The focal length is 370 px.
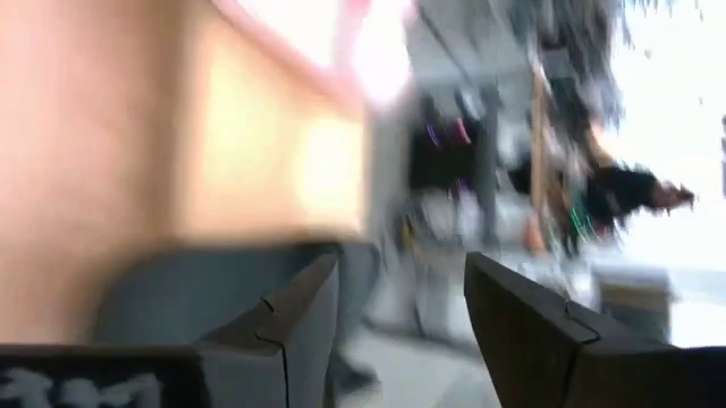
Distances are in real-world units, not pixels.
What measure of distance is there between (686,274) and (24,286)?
3.315 m

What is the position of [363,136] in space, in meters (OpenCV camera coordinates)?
(-0.001, -0.070, 0.367)

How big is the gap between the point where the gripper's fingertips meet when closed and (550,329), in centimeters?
5.1

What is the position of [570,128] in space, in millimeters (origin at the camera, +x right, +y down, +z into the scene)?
(1400, -531, 2487)

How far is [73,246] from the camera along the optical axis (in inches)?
7.96

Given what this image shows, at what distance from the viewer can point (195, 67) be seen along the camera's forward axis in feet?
0.686

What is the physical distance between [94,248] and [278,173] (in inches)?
4.74

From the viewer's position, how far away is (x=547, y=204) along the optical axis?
2.471 metres

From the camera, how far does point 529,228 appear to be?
2.486 meters

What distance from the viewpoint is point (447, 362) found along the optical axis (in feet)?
10.129

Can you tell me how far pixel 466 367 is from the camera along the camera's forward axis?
309.5 cm

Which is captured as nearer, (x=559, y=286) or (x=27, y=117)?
(x=27, y=117)

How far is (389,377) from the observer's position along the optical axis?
2.402 meters

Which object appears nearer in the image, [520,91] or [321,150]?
[321,150]

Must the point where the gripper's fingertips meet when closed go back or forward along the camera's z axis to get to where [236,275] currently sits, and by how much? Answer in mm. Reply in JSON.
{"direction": "forward", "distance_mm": 101}

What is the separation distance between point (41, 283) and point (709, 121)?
3535 mm

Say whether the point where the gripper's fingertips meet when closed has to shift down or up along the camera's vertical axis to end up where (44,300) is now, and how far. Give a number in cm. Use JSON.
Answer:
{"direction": "down", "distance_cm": 3.2}

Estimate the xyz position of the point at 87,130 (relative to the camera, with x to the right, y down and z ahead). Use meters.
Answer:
(-0.156, -0.043, 0.205)

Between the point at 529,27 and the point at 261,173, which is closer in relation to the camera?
the point at 261,173

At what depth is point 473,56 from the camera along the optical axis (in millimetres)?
3718

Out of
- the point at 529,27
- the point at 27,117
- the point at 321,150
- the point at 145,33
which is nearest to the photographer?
the point at 27,117

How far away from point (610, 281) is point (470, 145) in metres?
1.227

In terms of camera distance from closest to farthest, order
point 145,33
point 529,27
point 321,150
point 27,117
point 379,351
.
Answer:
1. point 27,117
2. point 145,33
3. point 321,150
4. point 379,351
5. point 529,27

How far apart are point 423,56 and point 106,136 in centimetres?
279.6

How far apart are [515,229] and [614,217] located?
25.23 inches

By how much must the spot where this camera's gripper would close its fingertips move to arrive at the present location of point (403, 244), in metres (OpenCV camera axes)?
(0.252, 0.240, 2.401)

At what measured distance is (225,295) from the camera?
0.203 meters
